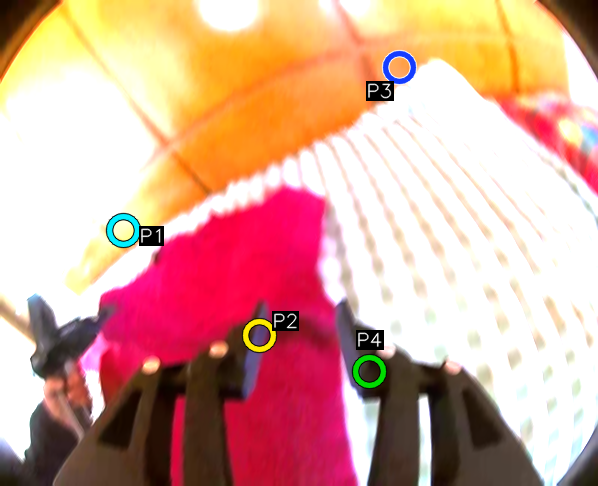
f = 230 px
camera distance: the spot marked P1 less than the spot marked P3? no
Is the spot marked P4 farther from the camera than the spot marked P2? no
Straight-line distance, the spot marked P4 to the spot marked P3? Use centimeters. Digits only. 49.9
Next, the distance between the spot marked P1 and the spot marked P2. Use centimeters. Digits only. 71.5
